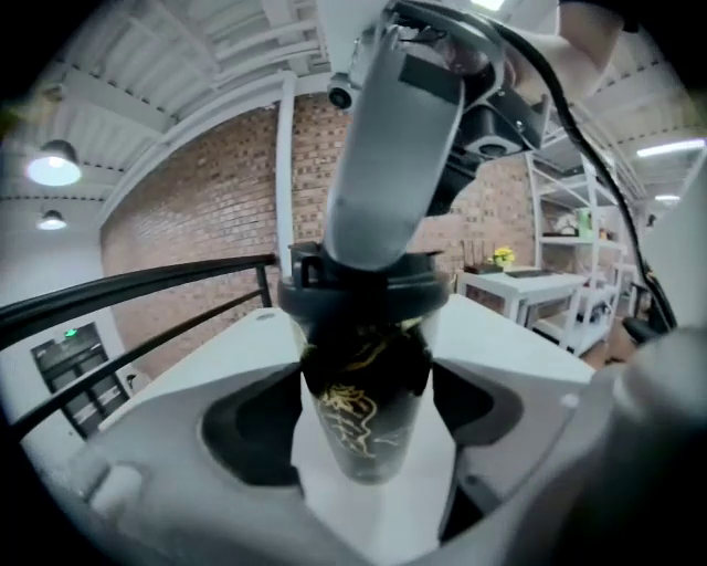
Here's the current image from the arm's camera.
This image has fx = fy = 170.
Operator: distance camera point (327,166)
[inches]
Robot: It's about 41 in away.
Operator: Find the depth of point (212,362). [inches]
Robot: Looks like 10 in.
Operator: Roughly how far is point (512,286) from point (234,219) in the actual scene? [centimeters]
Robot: I get 186 cm.
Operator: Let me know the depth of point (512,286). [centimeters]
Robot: Depth: 61 cm.
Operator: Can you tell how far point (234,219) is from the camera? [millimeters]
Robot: 1117 mm or so.
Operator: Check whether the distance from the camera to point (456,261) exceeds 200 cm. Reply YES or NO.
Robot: NO
